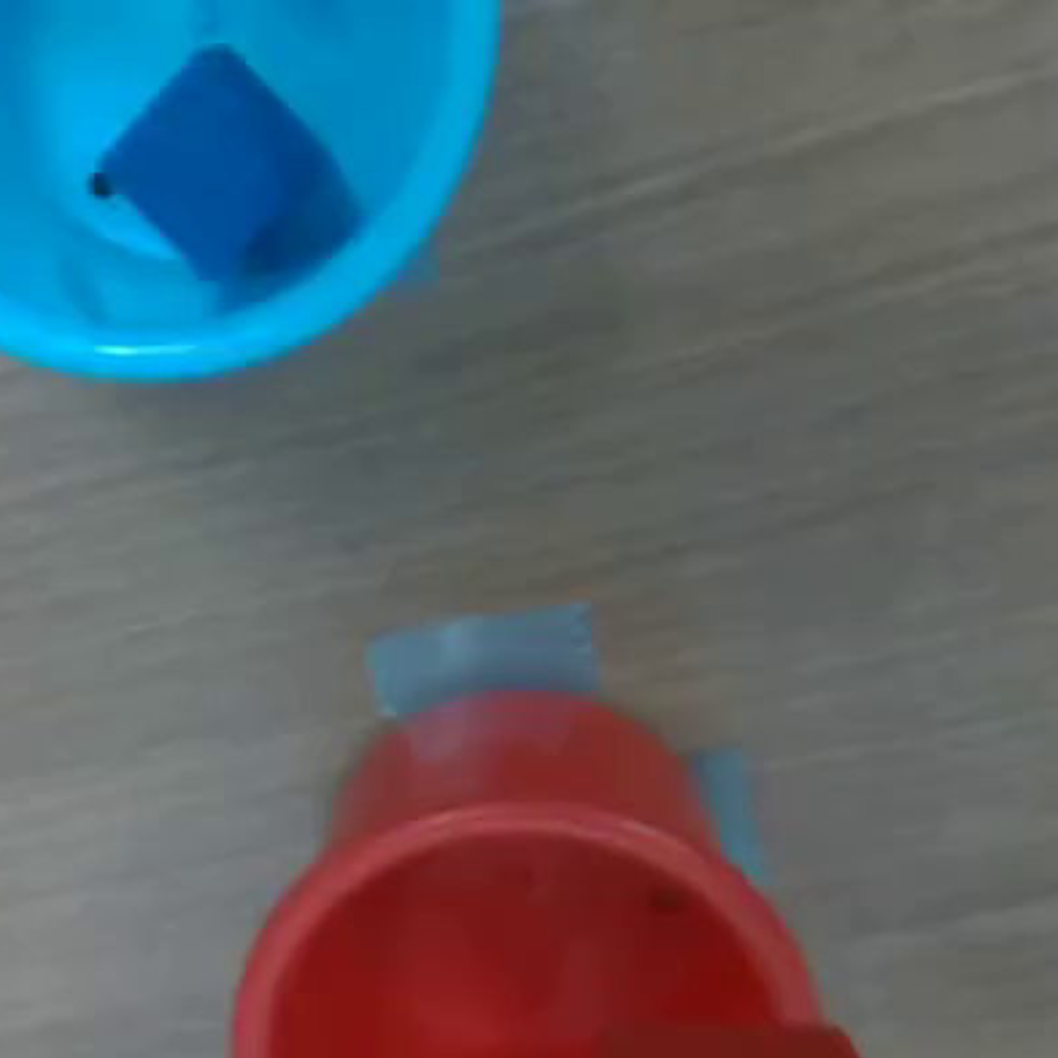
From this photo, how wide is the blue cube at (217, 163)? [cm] Somewhere near 2.8 cm.
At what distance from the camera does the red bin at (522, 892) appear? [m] Its depth is about 0.330 m.
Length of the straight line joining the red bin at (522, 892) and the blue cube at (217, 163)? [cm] About 15.1 cm.
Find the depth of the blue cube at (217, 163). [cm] Maybe 26.8 cm.
